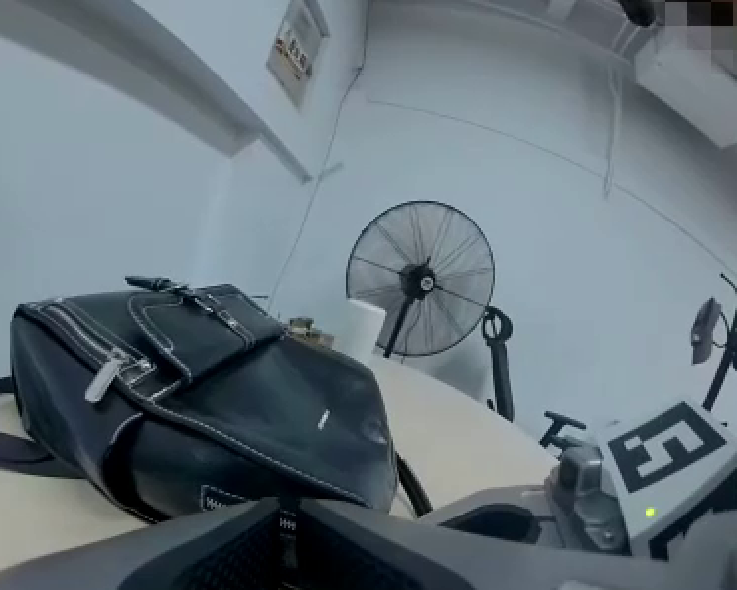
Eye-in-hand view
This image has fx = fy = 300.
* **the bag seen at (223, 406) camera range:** 16.8 cm
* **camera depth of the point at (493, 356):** 137.5 cm
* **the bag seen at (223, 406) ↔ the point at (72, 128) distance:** 88.3 cm
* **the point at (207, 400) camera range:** 16.2 cm
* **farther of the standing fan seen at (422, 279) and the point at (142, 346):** The standing fan seen at (422, 279)
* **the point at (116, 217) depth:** 72.2 cm
